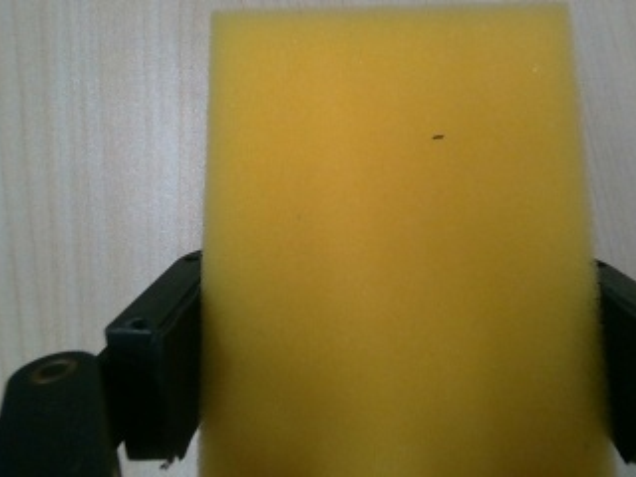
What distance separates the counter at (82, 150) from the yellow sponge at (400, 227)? Going straight from the counter at (82, 150) to the yellow sponge at (400, 227) covers 9.5 cm.
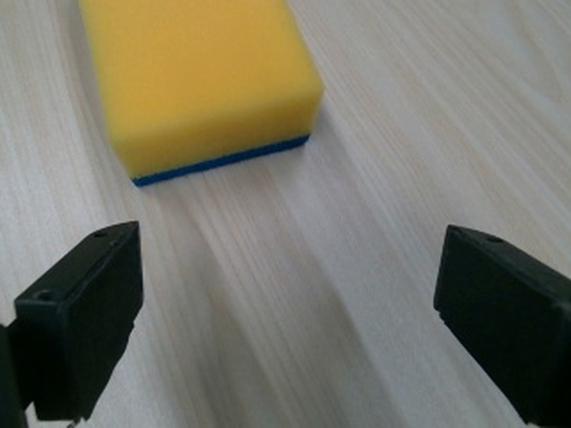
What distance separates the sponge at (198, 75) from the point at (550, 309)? Going straight from the sponge at (198, 75) to the point at (550, 309) covers 10.7 cm.
